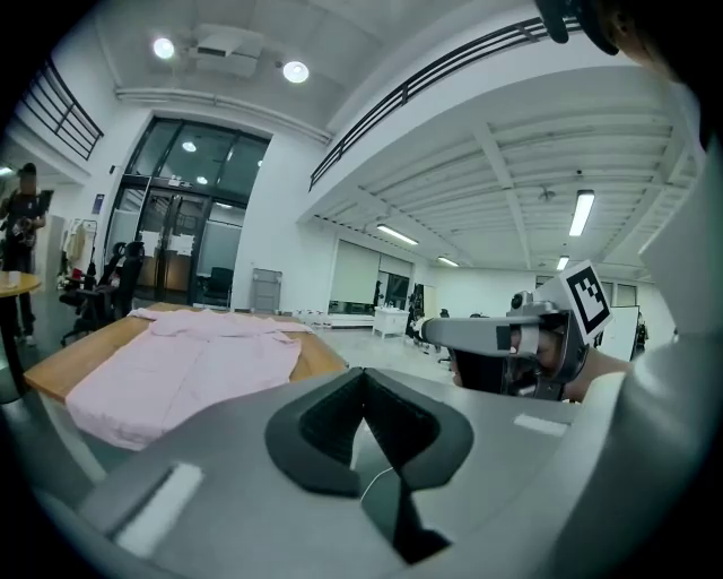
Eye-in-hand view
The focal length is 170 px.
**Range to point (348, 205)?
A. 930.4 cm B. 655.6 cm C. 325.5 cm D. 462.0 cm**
C

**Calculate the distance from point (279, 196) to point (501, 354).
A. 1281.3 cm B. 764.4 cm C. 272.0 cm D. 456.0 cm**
D

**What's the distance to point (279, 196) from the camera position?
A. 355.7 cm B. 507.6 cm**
A

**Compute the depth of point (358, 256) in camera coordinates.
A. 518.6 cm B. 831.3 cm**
A

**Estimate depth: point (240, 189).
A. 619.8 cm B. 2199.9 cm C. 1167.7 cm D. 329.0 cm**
D

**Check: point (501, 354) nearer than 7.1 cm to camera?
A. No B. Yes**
A

